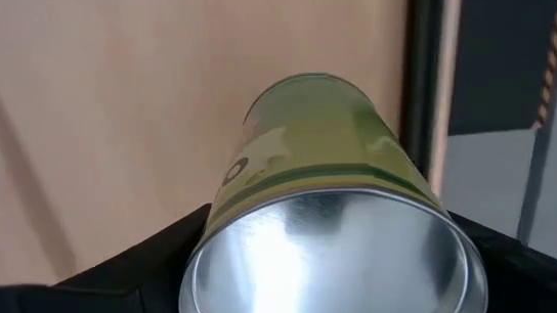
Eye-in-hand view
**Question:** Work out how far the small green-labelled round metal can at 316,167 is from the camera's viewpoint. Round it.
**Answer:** 7 cm

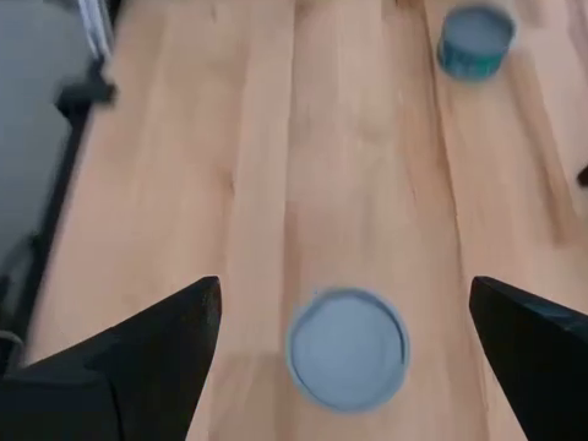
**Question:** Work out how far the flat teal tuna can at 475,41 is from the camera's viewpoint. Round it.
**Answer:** 35 cm

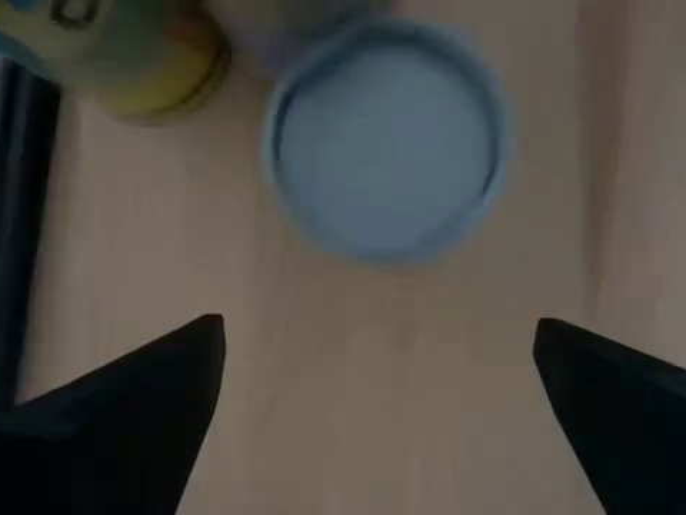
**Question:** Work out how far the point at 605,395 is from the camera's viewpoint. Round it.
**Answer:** 8 cm

